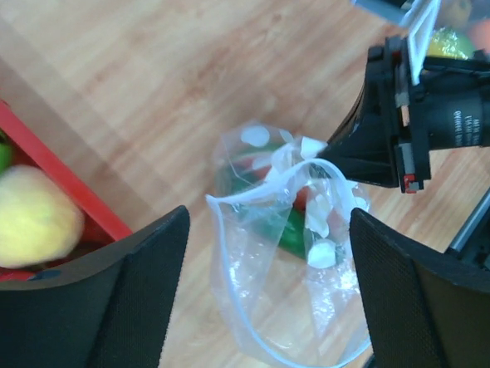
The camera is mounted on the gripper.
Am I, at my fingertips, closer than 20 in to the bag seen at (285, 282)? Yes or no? yes
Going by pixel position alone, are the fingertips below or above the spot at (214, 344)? above
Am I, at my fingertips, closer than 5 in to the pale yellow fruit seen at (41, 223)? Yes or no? no
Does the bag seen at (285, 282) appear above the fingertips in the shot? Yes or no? no
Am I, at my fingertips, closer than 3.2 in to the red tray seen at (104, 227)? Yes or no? no
